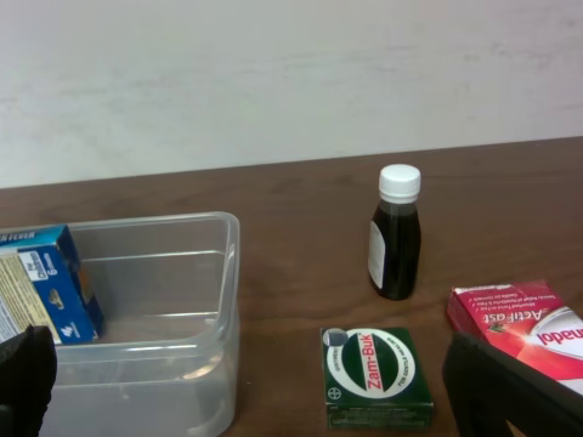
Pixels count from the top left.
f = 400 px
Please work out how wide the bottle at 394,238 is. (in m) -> 0.037 metres.
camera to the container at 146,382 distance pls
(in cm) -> 20.2 centimetres.
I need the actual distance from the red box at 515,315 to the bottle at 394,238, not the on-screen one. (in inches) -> 3.7 inches.
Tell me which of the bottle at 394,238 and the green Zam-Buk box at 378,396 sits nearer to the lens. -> The green Zam-Buk box.
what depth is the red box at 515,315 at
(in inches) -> 10.5 inches.
